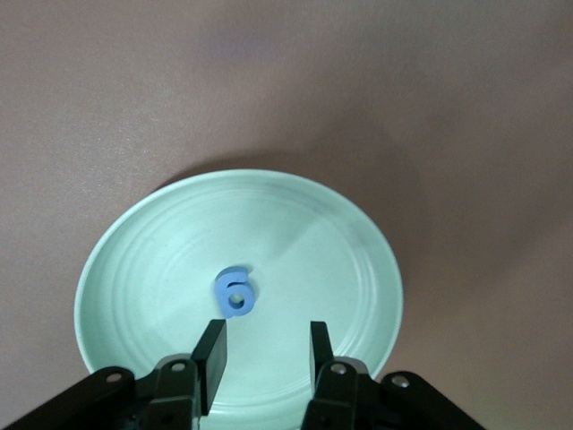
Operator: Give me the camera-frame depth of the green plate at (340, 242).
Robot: 8.8 in
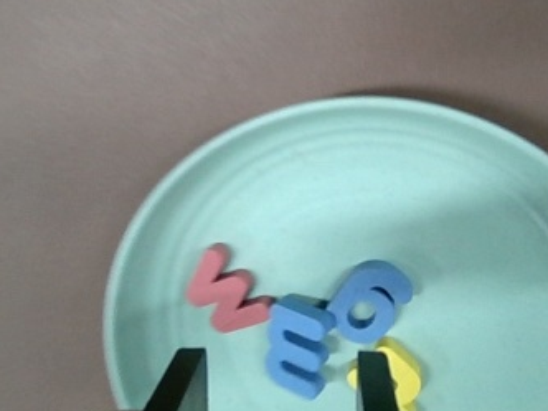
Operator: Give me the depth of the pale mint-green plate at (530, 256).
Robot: 8.9 in
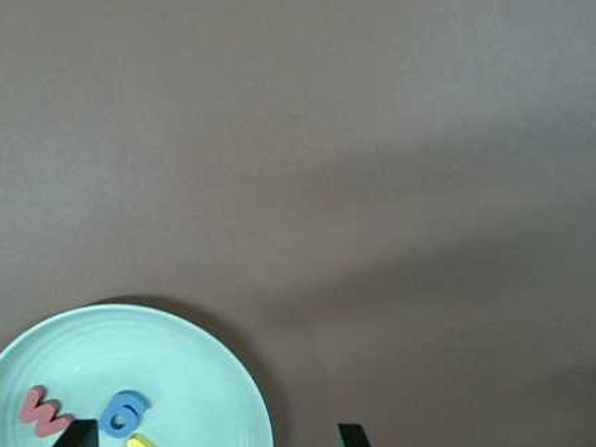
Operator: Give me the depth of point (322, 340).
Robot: 14.3 in
